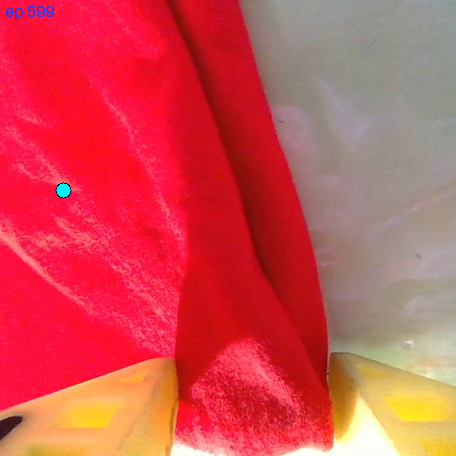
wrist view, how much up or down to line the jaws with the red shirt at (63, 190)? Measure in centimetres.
4.0cm up
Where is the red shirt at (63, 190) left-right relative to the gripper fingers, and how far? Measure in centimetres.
5.0cm to the left
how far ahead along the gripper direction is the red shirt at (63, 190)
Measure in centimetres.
about 2.3cm
